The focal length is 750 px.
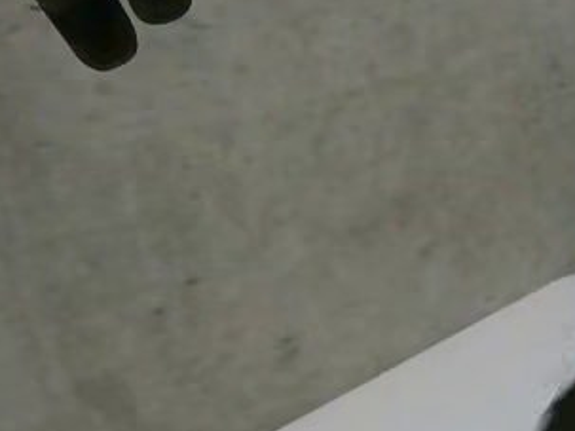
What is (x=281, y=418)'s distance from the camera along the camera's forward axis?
73.4 cm

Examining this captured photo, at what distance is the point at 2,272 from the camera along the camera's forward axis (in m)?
0.621

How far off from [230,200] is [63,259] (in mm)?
158

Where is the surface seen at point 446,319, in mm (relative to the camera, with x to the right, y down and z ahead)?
(181, 119, 832)

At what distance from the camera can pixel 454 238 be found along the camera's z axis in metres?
0.843

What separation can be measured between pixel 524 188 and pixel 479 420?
0.387m

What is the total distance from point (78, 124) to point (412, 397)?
1.268 feet

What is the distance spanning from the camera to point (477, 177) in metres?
0.861

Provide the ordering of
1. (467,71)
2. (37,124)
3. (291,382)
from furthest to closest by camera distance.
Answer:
(467,71) > (291,382) > (37,124)

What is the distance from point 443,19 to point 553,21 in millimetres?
186

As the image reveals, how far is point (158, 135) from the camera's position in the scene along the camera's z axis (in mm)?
684

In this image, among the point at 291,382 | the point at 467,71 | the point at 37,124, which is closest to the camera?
the point at 37,124

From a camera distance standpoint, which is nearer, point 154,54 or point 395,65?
point 154,54

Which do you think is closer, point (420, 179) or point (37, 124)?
point (37, 124)

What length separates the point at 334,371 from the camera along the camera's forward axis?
0.763 metres

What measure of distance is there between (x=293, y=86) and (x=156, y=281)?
0.234 m

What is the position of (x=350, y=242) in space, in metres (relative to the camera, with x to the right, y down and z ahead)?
(0.066, 0.028, 0.776)

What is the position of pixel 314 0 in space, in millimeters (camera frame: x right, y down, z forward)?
(28, -218, 767)

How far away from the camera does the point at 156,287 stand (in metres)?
0.679

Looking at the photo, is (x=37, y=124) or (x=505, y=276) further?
(x=505, y=276)

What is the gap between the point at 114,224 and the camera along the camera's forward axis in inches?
26.13

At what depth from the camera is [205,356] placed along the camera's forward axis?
0.700m

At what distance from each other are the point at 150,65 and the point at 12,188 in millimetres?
159
